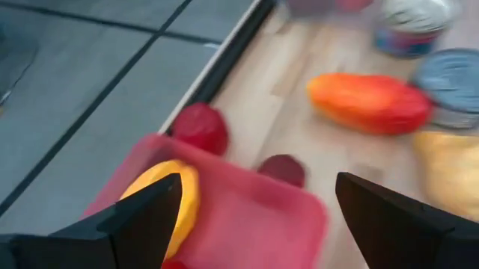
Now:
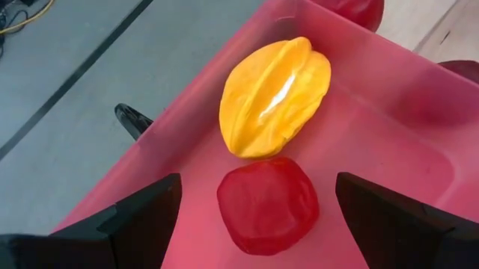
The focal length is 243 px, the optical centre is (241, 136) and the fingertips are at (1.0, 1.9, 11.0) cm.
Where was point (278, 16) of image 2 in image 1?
[154, 147]
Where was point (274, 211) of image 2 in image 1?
out of view
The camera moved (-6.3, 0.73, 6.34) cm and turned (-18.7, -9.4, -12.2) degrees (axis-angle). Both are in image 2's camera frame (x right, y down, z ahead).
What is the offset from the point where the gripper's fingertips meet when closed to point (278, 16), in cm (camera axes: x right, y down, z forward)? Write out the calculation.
Match in image 1: (154, 147)
Lens distortion: small
Without the rotation = (154, 147) rotated by (18.7, 9.4, 12.2) degrees = (202, 53)
Shift in x = 202 − 278 = -76 px
Pixels from centre = 202 − 241 = -39 px
Depth = (focal length × move right − pixels from centre × move ahead) / shift = (243 × (-6.3) − (-39) × 6.34) / (-76) = (-1530.9 − (-247.26)) / (-76) = -1283.64 / (-76) = 16.9 cm
Right of the camera = (x − centre x) × depth / focal length = (278 − 241) × 16.9 / 243 = 2.6 cm
Down from the camera = (y − centre y) × depth / focal length = (16 − 136) × 16.9 / 243 = -8.3 cm
From the fingertips = (right, down, depth) − fingertips = (2.6, -8.3, 16.9) − (1.0, 1.9, 11.0) = (1.6, -10.2, 5.9) cm
Between the fingers? no
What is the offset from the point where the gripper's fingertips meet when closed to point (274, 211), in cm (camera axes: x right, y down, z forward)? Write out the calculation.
Match in image 1: out of view, so can't triangulate
Depth by eye ≈ 13.7 cm
Right of the camera = (x − centre x) × depth / focal length = (274 − 241) × 13.7 / 243 = 1.9 cm
Down from the camera = (y − centre y) × depth / focal length = (211 − 136) × 13.7 / 243 = 4.2 cm
From the fingertips = (right, down, depth) − fingertips = (1.9, 4.2, 13.7) − (1.0, 1.9, 11.0) = (0.9, 2.3, 2.7) cm
Between the fingers? no
